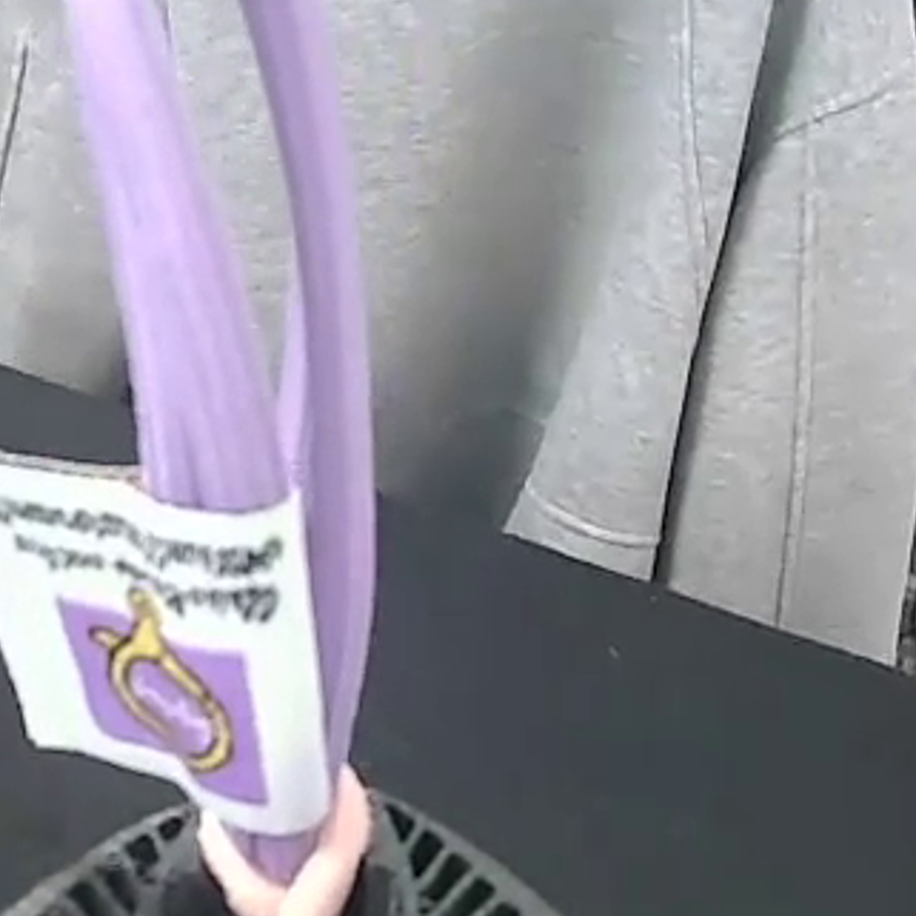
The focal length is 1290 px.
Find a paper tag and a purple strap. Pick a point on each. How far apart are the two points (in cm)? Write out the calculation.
Paper tag: pixel (149, 623), depth ≈ 11.5 cm
Purple strap: pixel (226, 446), depth ≈ 11.1 cm
Gap across the image ≈ 1.7 cm
Depth gap = 11.5 - 11.1 = 0.4 cm
Total distance = sqrt(gap across the image^2 + depth gap^2) = sqrt(1.7^2 + 0.4^2) = 1.7 cm
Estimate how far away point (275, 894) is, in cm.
12.8
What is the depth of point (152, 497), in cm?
11.1
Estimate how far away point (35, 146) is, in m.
0.566
